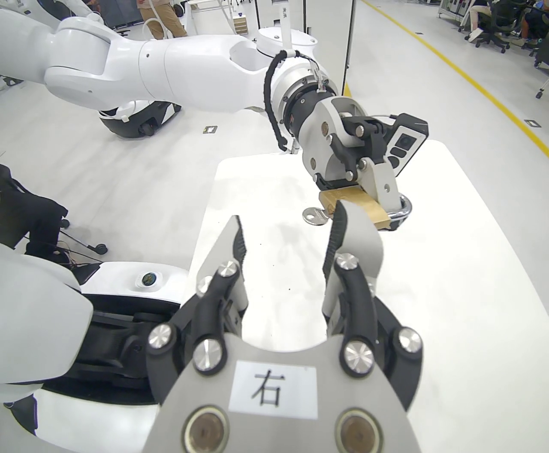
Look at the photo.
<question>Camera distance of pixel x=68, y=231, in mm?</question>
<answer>Approximately 1375 millimeters</answer>
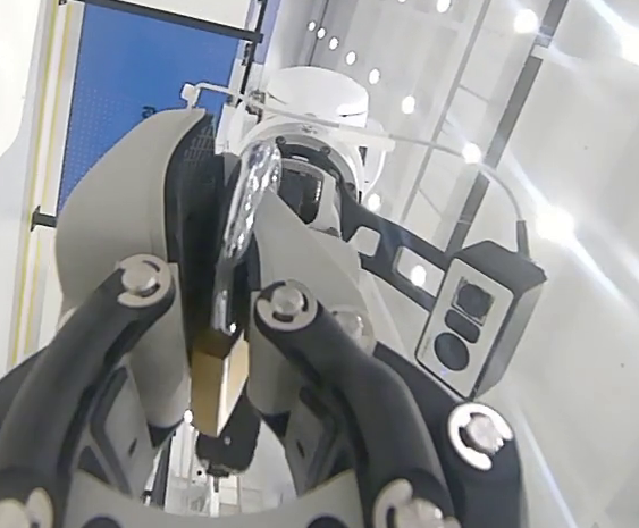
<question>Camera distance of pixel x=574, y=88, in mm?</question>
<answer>Approximately 6444 millimeters</answer>
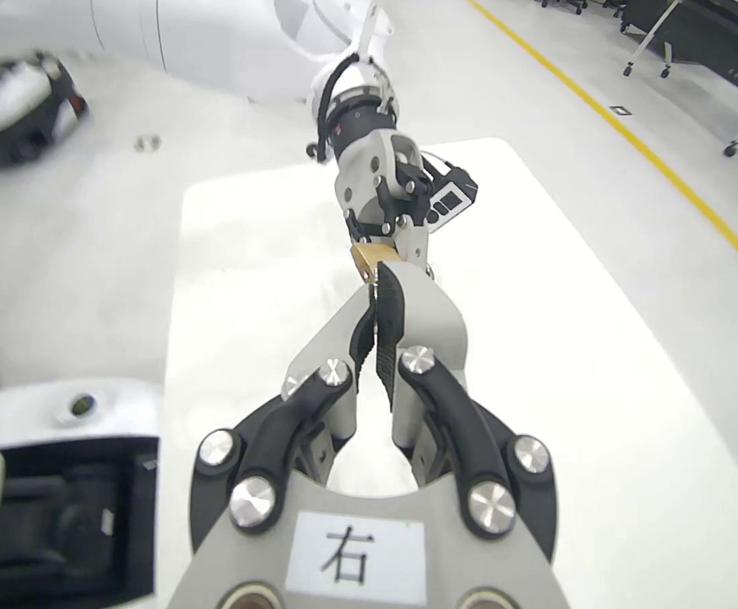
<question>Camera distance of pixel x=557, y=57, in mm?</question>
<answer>Approximately 2382 millimeters</answer>
